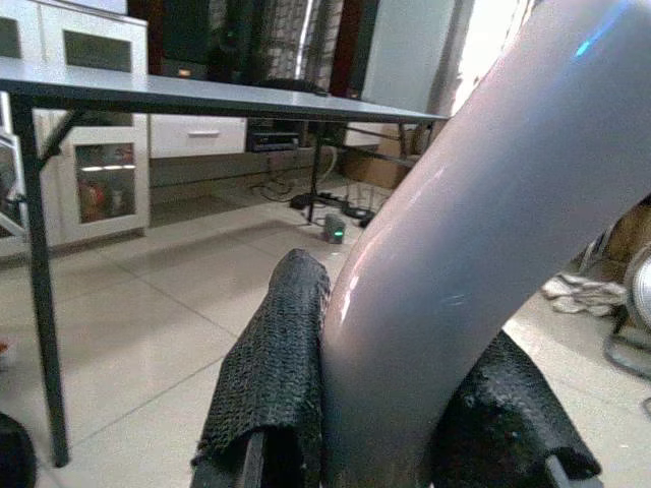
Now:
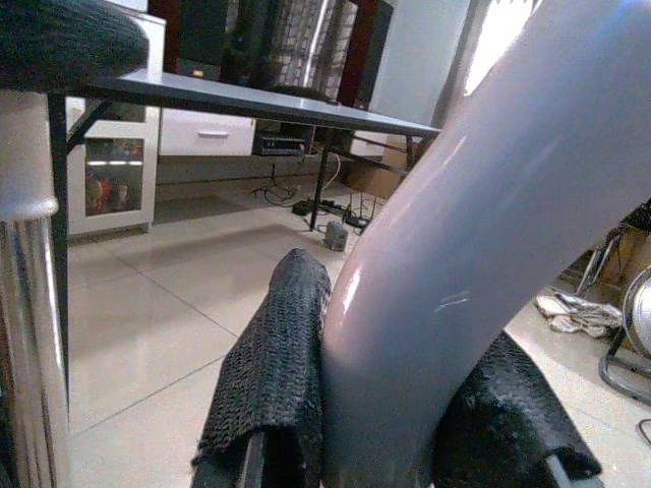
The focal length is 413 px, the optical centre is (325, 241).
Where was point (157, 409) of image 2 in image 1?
[158, 413]
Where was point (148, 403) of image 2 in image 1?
[149, 407]
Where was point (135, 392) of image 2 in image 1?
[136, 398]
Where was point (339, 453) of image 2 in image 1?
on the gripper
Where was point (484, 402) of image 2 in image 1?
on the gripper
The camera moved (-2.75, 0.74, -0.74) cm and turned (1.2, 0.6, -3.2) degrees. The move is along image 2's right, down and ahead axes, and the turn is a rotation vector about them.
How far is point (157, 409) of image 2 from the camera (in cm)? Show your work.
Match in image 1: (158, 413)
Lens distortion: small
With the camera's turn undone = (158, 413) rotated by (-1.2, -0.6, 3.2) degrees = (142, 414)
Parallax in x = 142 - 157 = -15 px
Pixels from centre = 142 - 325 = -183 px
Depth = (focal length × move right - pixels from centre × move ahead) / parallax = (413 × (-2.75) - (-183) × (-0.74)) / (-15) = (-1135.75 - 135.42) / (-15) = -1271.17 / (-15) = 84.7 cm
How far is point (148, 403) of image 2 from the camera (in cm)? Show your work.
Match in image 1: (149, 407)
Lens distortion: small
With the camera's turn undone = (149, 407) rotated by (-1.2, -0.6, 3.2) degrees = (133, 408)
Parallax in x = 133 - 148 = -15 px
Pixels from centre = 133 - 325 = -192 px
Depth = (focal length × move right - pixels from centre × move ahead) / parallax = (413 × (-2.75) - (-192) × (-0.74)) / (-15) = (-1135.75 - 142.08) / (-15) = -1277.83 / (-15) = 85.2 cm
